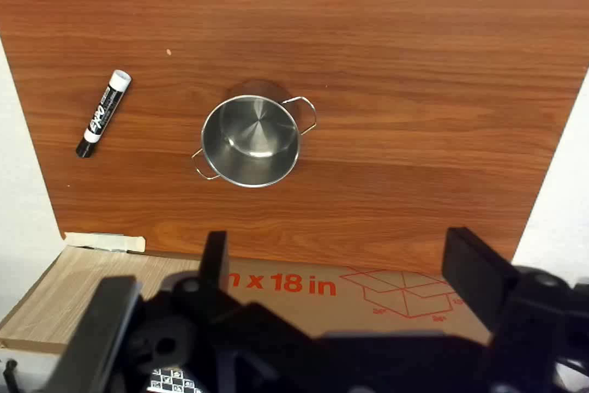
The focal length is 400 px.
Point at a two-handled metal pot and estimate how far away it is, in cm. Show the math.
Position in the image: (252, 143)
Edge pixels: (252, 187), (255, 95)
Size in the image = √((255 - 252)² + (187 - 95)²) = 92 px
Real size ≈ 9.5 cm
Distance = focal length × real size / size in the image = 400 × 9.5 / 92 = 41.3 cm
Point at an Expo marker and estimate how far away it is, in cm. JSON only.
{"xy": [104, 115], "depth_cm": 44.5}
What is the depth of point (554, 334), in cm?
8.8
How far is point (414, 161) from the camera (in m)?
0.44
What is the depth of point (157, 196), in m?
0.51
